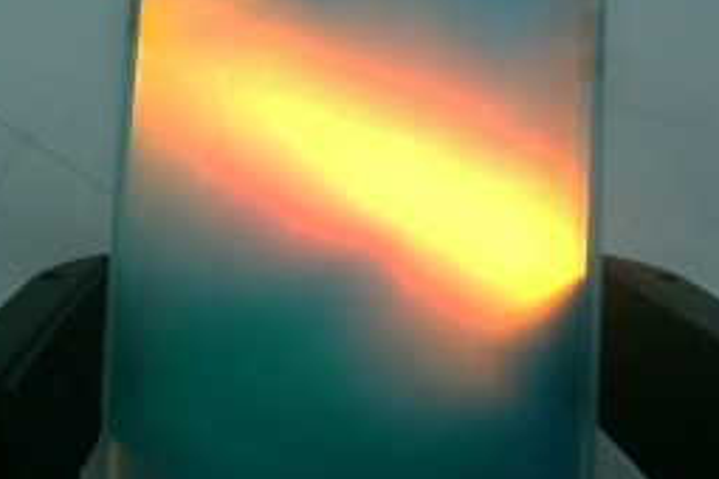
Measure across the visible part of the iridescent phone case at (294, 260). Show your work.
True size ≈ 6.7 cm
Opposite edges: (114, 259), (593, 264)
Apparent size = √((593 - 114)² + (264 - 259)²) = 479 px
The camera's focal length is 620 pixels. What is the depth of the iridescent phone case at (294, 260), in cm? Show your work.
Depth = focal length · true size / apparent size = 620 · 6.7 / 479 = 8.7 cm
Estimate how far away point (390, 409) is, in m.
0.084
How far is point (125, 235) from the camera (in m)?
0.087
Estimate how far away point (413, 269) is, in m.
0.085
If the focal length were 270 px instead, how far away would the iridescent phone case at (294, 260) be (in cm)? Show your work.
Depth = focal length · true size / apparent size = 270 · 6.7 / 479 = 3.8 cm
